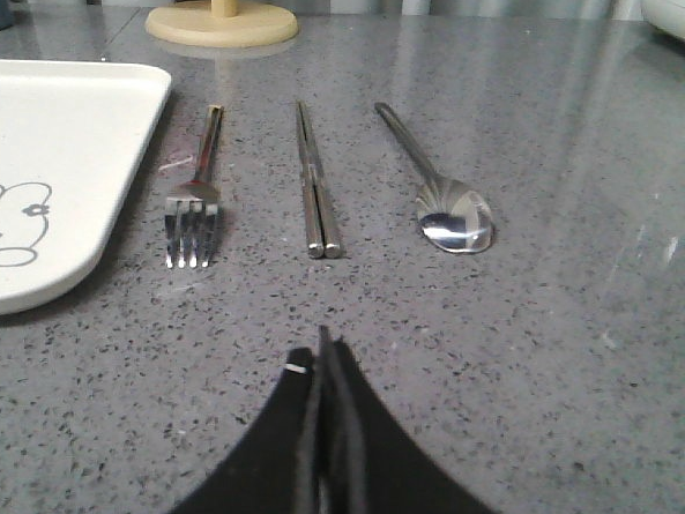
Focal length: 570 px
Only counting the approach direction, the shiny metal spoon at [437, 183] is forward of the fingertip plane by 18 cm.
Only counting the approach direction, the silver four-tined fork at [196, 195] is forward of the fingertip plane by 15 cm.
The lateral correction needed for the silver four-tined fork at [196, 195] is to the left.
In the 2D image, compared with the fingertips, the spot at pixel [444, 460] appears lower.
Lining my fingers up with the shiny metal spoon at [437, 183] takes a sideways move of 6 cm right.
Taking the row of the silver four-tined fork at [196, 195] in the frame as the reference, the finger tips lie below it.
